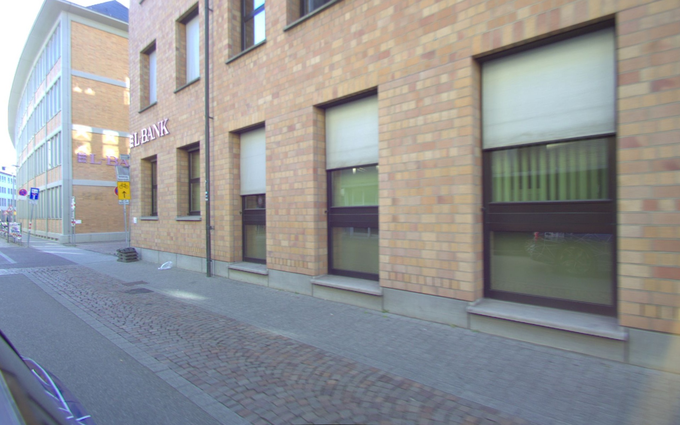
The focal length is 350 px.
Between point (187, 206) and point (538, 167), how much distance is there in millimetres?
9616

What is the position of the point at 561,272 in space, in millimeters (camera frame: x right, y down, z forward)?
(2776, 731, 4321)

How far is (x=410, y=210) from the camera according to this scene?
5.21 metres

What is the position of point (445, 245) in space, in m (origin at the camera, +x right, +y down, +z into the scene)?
(1.51, 0.45, 4.82)

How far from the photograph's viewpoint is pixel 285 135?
7149 millimetres

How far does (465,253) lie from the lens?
15.2ft

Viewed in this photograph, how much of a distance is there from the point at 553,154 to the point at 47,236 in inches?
1177

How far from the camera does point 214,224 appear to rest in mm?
9066

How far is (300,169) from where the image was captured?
6826 mm

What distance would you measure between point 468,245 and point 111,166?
80.5 ft

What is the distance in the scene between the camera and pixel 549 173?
434cm

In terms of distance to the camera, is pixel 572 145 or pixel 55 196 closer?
pixel 572 145

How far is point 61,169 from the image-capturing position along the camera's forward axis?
21378mm

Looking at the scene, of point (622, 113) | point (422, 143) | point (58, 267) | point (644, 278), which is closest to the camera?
point (644, 278)

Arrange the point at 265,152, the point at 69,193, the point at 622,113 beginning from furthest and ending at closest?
the point at 69,193
the point at 265,152
the point at 622,113

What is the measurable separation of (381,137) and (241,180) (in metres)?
4.45

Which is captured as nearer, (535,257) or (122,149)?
(535,257)

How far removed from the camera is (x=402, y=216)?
5.28 metres

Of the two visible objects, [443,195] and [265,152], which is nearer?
[443,195]

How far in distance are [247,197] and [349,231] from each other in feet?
11.0

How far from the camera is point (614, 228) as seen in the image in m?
3.91

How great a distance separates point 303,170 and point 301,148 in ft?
1.37

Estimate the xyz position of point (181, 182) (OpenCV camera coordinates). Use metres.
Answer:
(-4.67, -0.87, 10.78)
